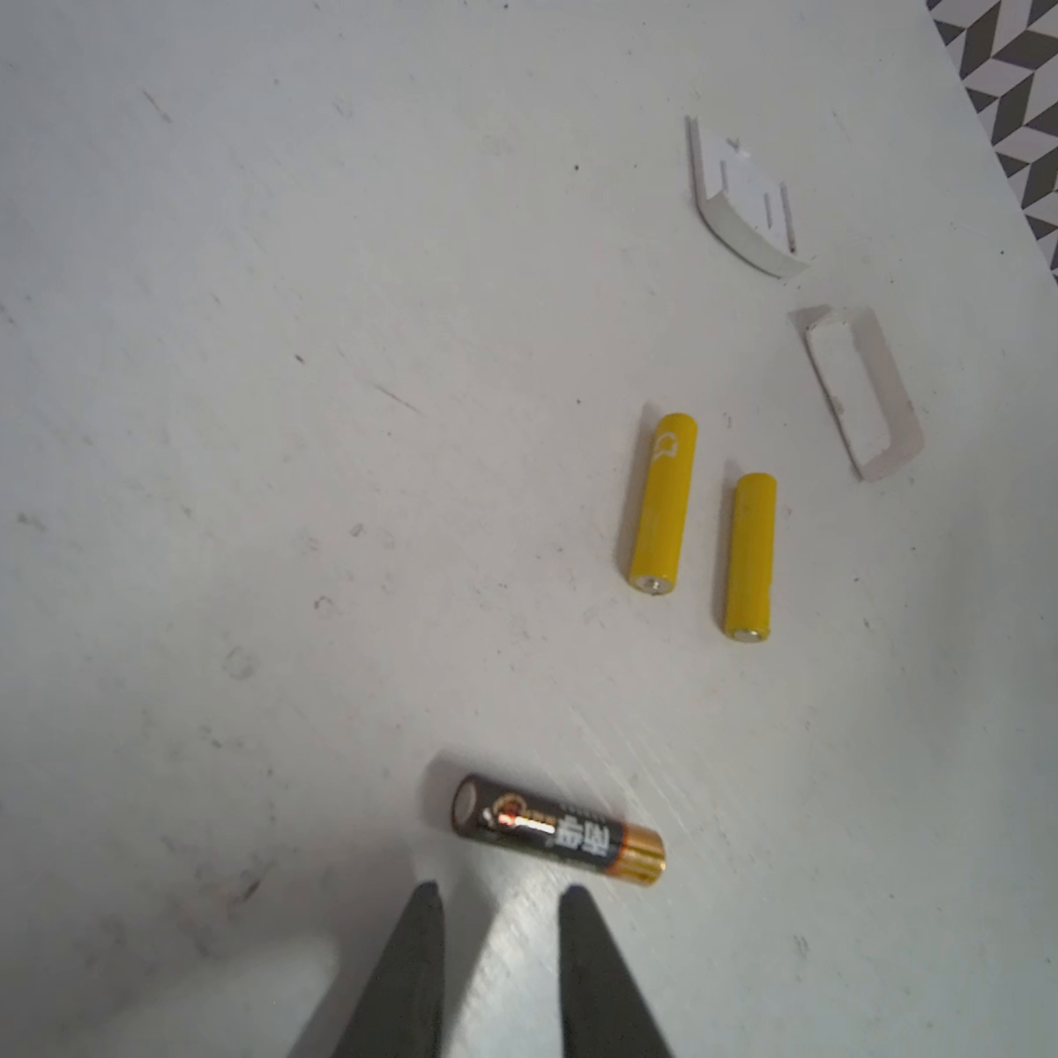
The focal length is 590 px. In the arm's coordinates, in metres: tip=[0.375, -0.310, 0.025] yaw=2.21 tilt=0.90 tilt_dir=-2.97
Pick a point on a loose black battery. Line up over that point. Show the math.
Loose black battery: pixel (558, 831)
Going straight down, the gripper lands at: (463, 915)
Error right in the picture ~ 0.013 m
Error up in the picture ~ 0.013 m
Picture right, in the arm's axes = (cos(yaw), sin(yaw)) = (cos(2.21), sin(2.21)) = (-0.597, 0.803)
Picture up, in the arm's axes = (-sin(yaw), cos(yaw)) = (-0.803, -0.597)
Move = error right * picture right + error up * picture up = 0.013 * (-0.597, 0.803) + 0.013 * (-0.803, -0.597) = (-0.018, 0.003) m
New position = tip + move = (0.375, -0.310) + (-0.018, 0.003) = (0.357, -0.307) m
Length of the move = sqrt((-0.018)**2 + 0.003**2) = 0.018 m
Already lined up (within 0.02 m)? 0.018 < 0.02, so yes
